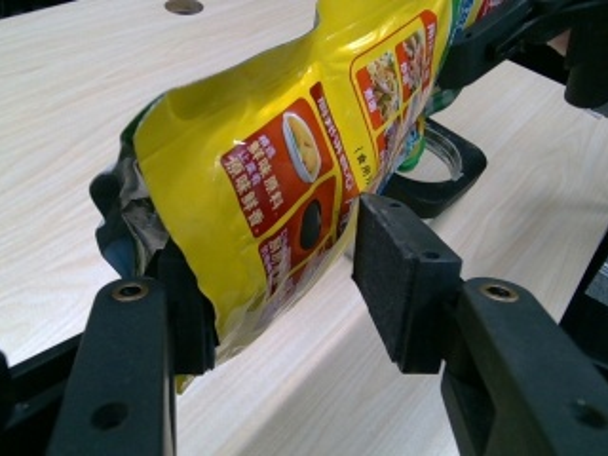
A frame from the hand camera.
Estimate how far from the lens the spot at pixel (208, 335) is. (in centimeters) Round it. about 9 cm
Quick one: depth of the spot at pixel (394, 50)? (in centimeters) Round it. about 12 cm
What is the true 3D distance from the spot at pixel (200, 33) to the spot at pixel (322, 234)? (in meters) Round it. about 0.46 m
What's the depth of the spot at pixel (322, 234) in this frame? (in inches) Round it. about 4 in
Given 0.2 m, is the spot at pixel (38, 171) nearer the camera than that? no
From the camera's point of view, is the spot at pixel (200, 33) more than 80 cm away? no
